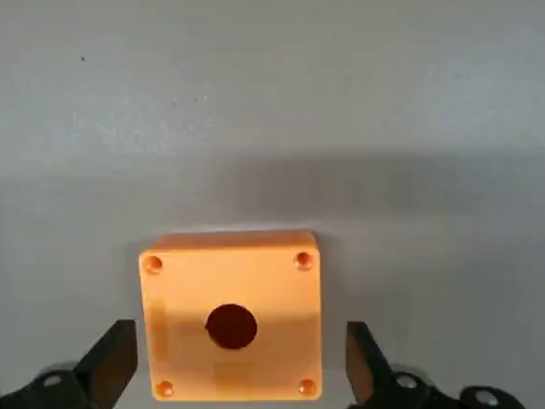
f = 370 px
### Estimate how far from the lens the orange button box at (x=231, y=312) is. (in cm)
16.1 centimetres

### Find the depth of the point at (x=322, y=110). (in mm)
176 millimetres

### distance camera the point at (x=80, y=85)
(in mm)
174 millimetres

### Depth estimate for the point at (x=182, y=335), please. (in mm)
157 millimetres

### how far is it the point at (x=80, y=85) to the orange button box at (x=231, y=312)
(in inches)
5.1 inches

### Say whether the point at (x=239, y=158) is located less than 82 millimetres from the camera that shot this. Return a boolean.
false

